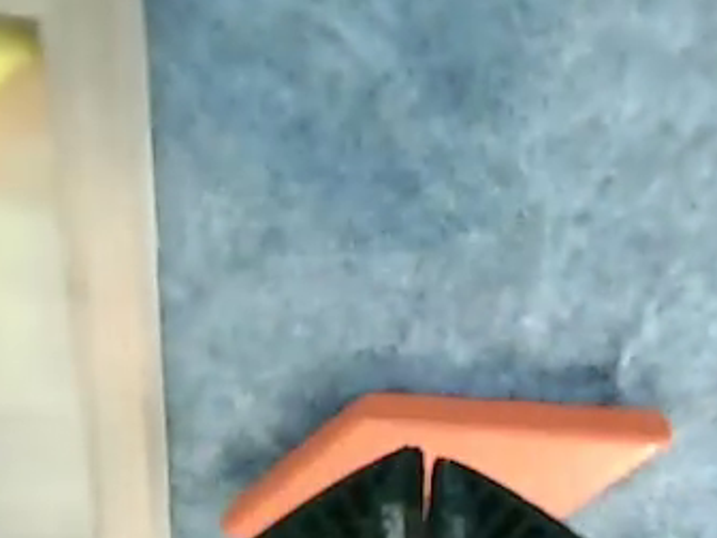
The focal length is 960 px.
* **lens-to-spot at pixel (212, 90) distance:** 5.2 in
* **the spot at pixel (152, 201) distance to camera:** 5.5 in
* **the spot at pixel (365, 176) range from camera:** 5.3 in
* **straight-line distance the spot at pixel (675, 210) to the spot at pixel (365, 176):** 1.7 in
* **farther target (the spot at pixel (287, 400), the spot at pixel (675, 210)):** the spot at pixel (287, 400)
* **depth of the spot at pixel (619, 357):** 5.5 in
